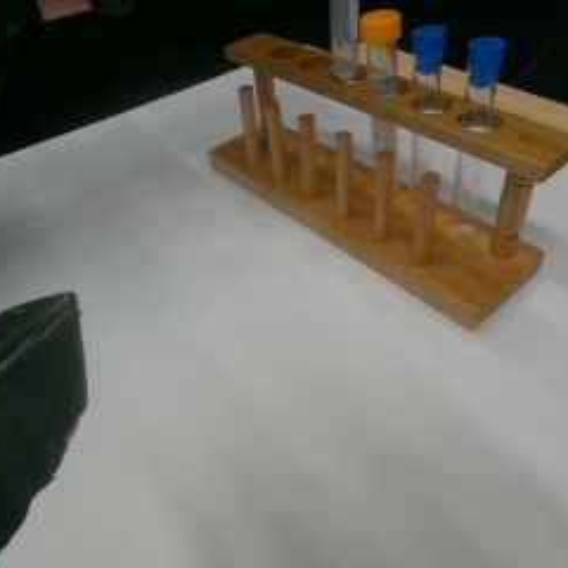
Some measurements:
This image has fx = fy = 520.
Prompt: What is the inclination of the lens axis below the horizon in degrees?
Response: 44

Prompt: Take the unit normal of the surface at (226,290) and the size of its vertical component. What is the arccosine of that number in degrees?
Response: 0

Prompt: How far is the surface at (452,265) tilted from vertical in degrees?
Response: 90

